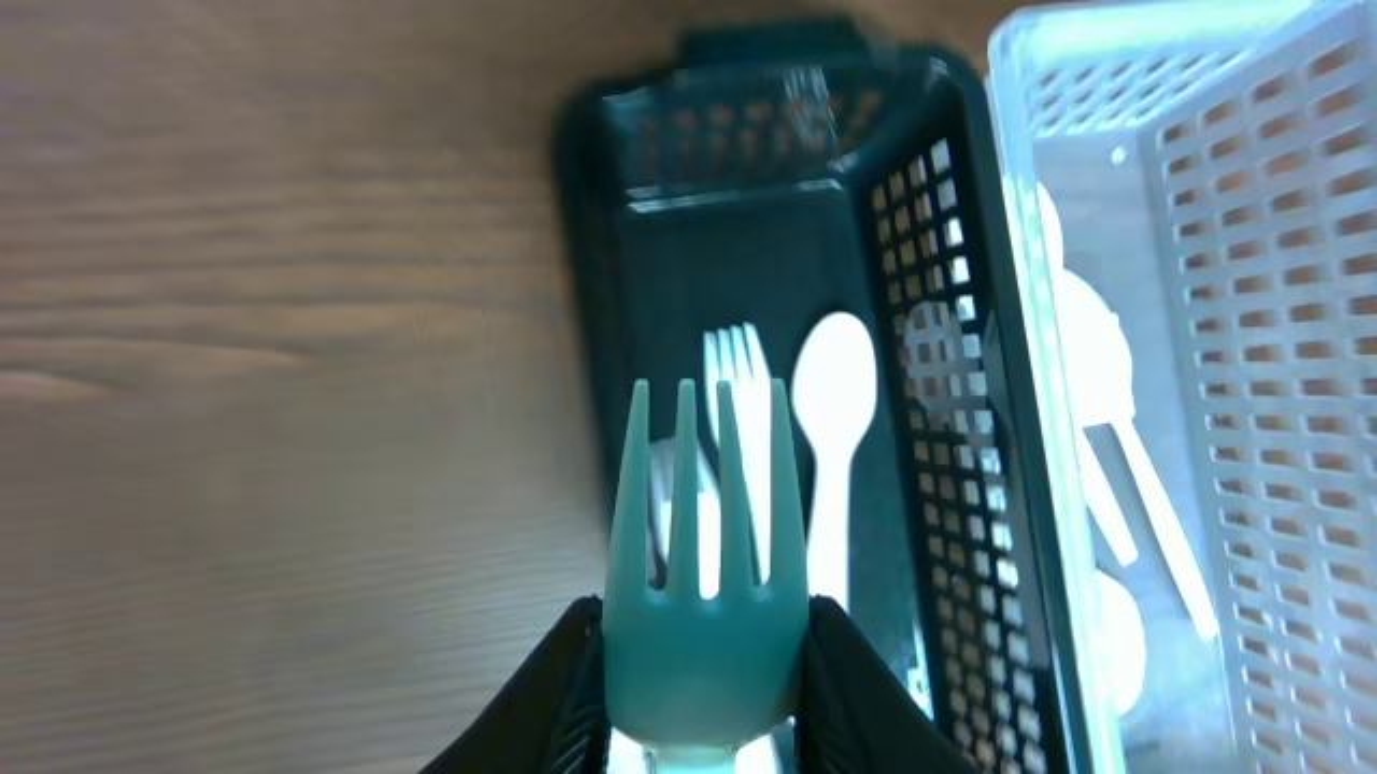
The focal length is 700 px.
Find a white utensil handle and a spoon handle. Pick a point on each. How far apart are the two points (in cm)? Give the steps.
White utensil handle: at (1184, 566), depth: about 29.7 cm
Spoon handle: at (829, 527), depth: about 27.1 cm
Offset in the image plane: about 16.0 cm
Depth offset = 29.7 - 27.1 = 2.6 cm
Distance = sqrt(offset in the image plane^2 + depth offset^2) = sqrt(16.0^2 + 2.6^2) = 16.2 cm
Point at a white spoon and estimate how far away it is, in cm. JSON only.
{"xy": [833, 373], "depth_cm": 27.3}
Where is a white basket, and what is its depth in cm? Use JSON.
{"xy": [1188, 108], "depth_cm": 27.1}
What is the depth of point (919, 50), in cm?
20.3
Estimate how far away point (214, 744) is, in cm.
26.0
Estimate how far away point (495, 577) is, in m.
0.271
